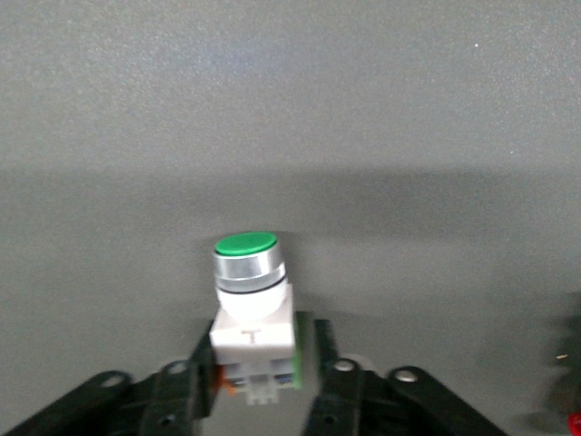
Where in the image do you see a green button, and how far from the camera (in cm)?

<250, 313>, 13 cm

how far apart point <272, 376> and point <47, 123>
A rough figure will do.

Approximately 14 cm.

